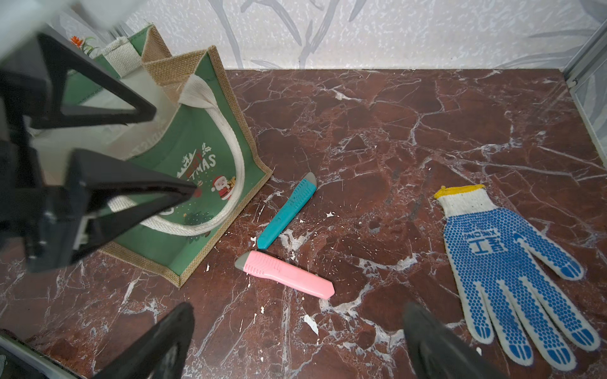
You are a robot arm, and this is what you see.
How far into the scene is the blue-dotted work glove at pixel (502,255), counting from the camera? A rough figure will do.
12 in.
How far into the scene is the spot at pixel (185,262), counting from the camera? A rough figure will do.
14 in.
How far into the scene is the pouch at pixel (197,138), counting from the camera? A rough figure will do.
10 in.
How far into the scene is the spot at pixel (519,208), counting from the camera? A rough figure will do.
13 in.
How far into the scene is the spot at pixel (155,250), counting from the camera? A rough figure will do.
12 in.
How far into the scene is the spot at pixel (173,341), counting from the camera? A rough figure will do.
3 in.
